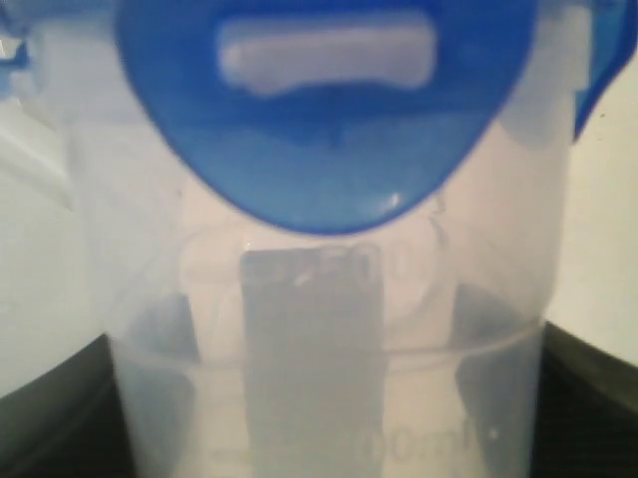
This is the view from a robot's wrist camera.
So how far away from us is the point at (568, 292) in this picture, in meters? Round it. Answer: 0.21
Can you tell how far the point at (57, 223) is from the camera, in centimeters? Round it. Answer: 68
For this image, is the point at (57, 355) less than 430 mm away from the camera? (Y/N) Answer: N
